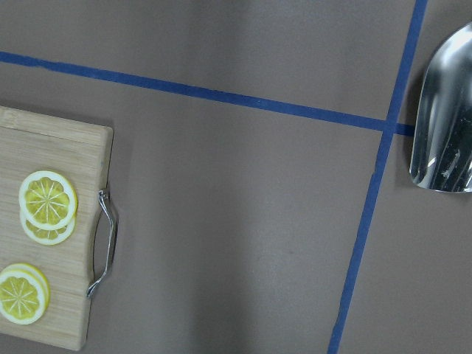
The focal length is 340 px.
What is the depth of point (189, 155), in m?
0.34
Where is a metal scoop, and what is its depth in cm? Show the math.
Location: (441, 155)
Opposite edges: (440, 46), (440, 190)
Apparent span = 190 − 46 = 144 px
True span ≈ 12.5 cm
Depth = focal length × true span / apparent span = 340 × 12.5 / 144 = 29.5 cm
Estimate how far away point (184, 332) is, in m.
0.36
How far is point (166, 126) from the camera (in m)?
0.34
